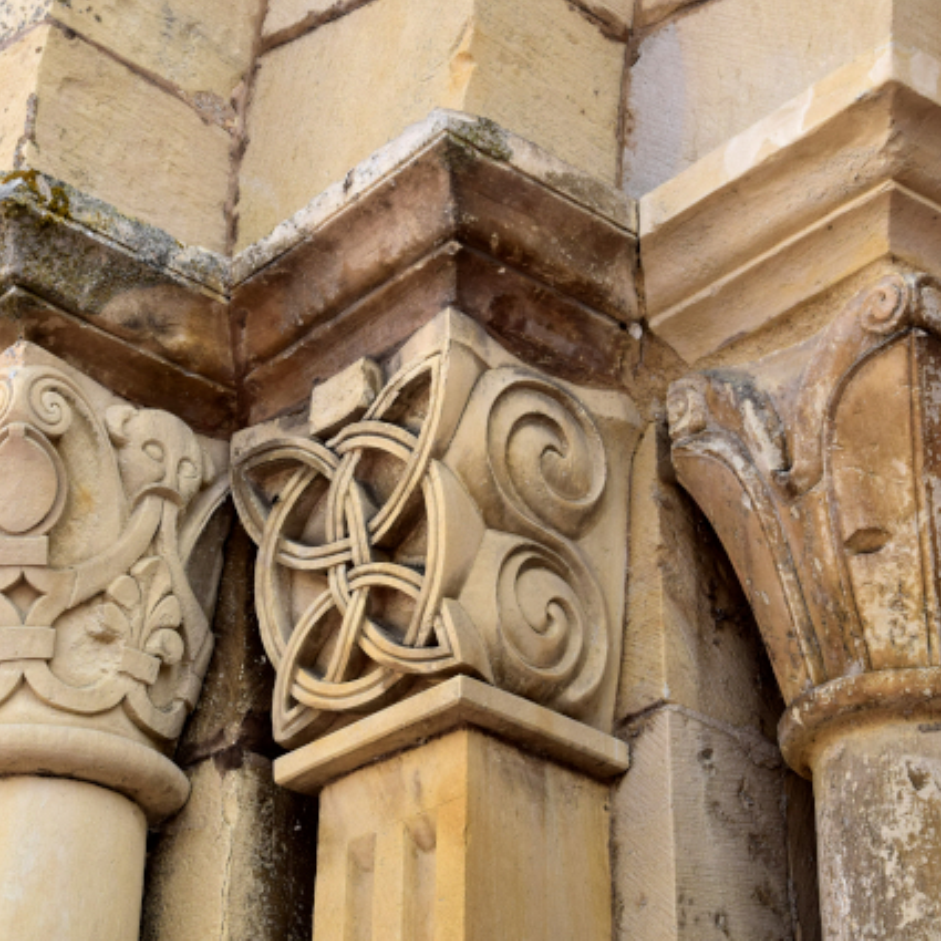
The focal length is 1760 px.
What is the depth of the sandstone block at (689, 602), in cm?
213.5
